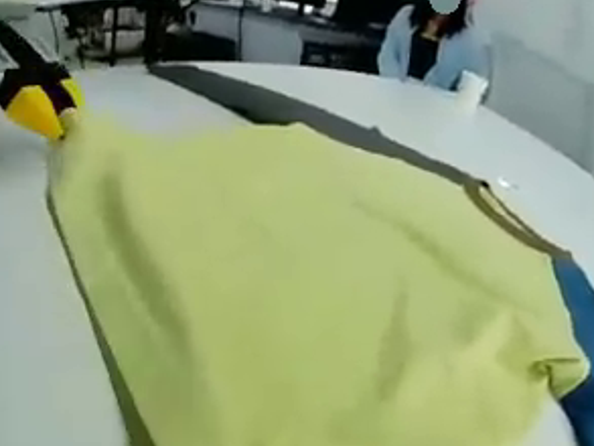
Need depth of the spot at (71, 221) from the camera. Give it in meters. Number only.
0.224

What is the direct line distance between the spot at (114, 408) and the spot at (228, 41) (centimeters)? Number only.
267.8

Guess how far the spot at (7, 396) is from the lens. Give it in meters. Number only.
0.130

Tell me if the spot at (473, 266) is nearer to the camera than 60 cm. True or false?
true

